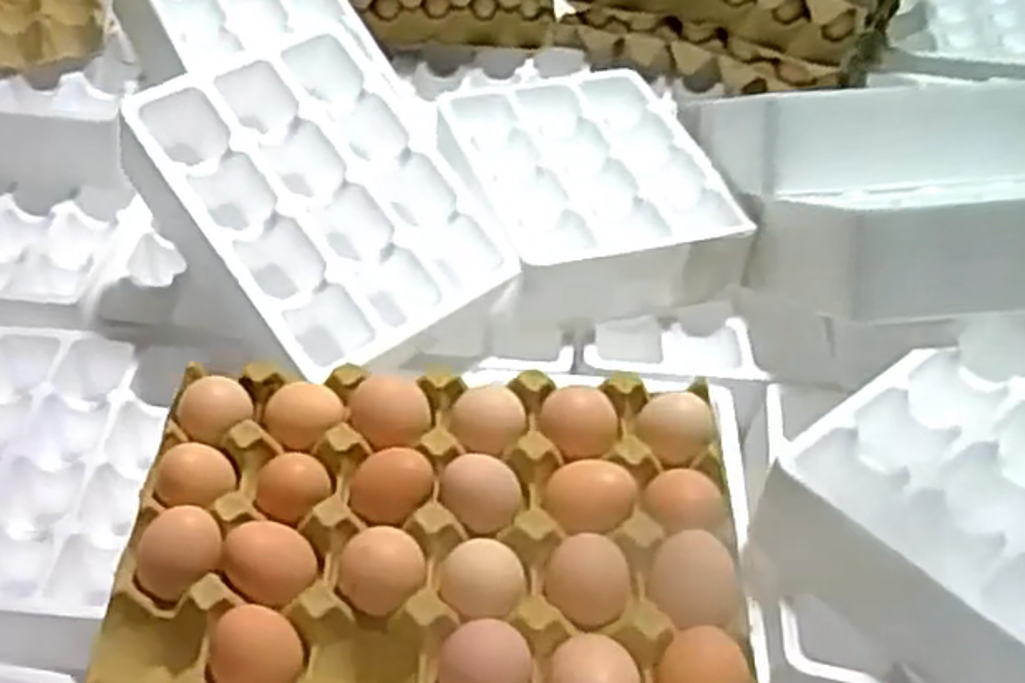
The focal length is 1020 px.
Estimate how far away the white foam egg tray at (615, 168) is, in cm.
82.2
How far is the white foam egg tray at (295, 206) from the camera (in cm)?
74.1
